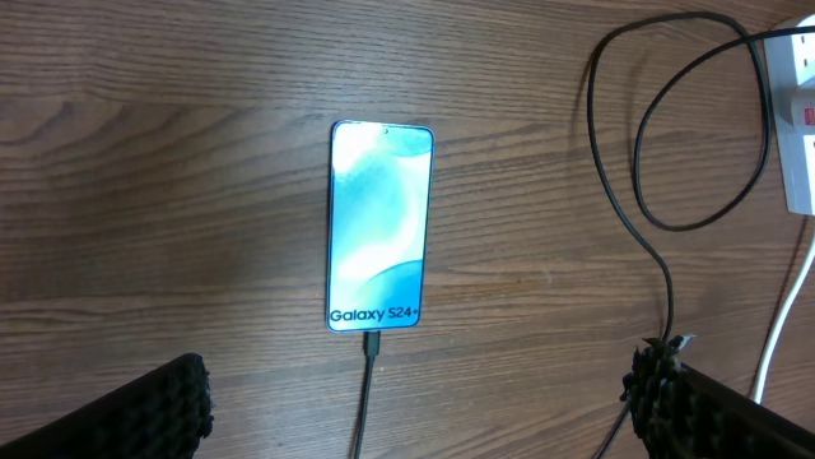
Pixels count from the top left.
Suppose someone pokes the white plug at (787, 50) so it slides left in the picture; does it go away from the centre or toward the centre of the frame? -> toward the centre
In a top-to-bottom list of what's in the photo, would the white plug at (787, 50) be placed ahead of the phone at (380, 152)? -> yes
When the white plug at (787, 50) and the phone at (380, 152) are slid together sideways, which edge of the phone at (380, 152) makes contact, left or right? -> right
